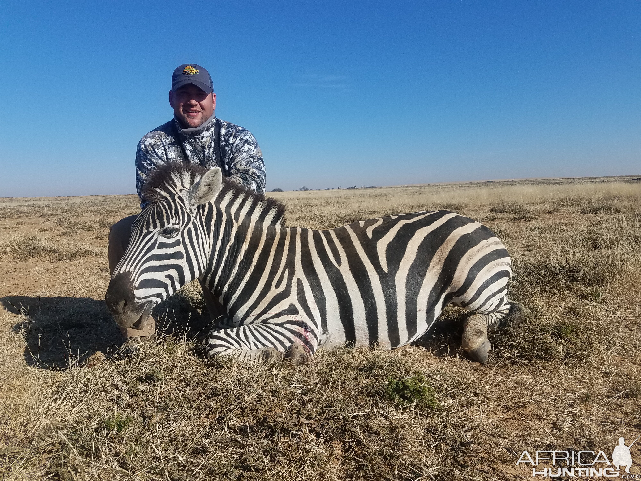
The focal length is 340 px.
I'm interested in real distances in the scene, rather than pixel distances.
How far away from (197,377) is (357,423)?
4.19 feet

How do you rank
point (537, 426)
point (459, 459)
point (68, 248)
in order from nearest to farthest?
point (459, 459)
point (537, 426)
point (68, 248)

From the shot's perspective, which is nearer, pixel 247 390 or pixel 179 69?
pixel 247 390

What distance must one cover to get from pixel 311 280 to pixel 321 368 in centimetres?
74

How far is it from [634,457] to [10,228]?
62.9ft

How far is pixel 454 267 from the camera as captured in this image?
329 centimetres

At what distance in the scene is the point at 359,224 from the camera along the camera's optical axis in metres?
3.65

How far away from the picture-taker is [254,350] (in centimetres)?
283

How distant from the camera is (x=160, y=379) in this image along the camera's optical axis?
2.60 m

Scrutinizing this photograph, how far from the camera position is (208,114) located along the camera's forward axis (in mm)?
4177

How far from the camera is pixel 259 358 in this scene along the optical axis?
2.77 m

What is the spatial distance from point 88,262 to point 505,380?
28.2 feet

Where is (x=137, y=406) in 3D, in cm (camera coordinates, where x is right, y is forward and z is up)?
(-123, 232, -112)

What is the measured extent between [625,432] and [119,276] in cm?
362

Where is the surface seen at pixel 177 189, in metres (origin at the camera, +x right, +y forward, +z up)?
(-1.23, 2.96, 0.44)

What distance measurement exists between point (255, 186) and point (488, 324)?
9.63 ft

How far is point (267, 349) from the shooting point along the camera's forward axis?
2.82 metres

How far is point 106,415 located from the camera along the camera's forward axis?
221 cm

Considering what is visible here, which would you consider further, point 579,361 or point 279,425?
point 579,361

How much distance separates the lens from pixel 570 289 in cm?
457

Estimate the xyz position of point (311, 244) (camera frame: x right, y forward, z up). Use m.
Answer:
(-0.08, 3.33, -0.04)

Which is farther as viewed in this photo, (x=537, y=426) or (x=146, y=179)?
(x=146, y=179)

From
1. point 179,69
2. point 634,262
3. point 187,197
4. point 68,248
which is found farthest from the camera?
point 68,248
